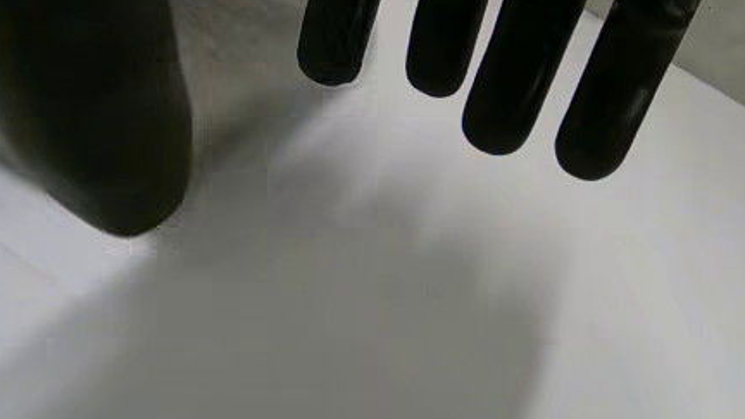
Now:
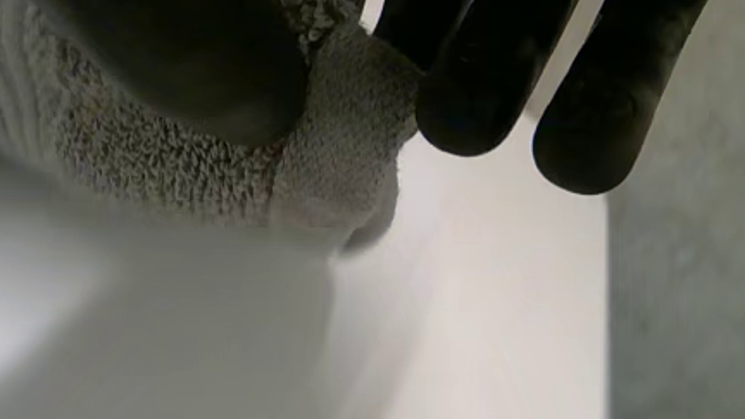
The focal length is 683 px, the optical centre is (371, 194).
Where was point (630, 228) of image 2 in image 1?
out of view
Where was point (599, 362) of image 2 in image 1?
out of view
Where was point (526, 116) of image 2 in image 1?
[707, 84]
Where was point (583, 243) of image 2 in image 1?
out of view
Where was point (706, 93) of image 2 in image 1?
out of view
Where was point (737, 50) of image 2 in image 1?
out of view
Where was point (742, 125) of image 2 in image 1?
out of view
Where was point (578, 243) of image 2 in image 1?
out of view
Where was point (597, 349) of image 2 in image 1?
out of view
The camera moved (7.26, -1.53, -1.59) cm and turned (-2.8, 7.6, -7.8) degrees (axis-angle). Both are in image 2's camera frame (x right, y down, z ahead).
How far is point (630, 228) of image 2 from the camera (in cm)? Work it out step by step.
Same point in image 1: out of view, so can't triangulate
Depth by eye ≈ 64.2 cm
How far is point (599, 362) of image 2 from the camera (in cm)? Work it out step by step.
Same point in image 1: out of view, so can't triangulate
Depth by eye ≈ 38.3 cm
